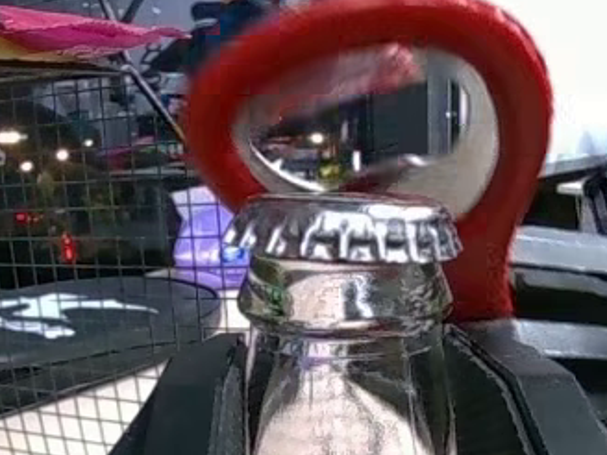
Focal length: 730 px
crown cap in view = 1
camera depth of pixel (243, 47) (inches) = 3.5
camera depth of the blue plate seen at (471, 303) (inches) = not in view
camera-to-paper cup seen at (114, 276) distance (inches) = not visible
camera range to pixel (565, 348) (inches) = 4.9
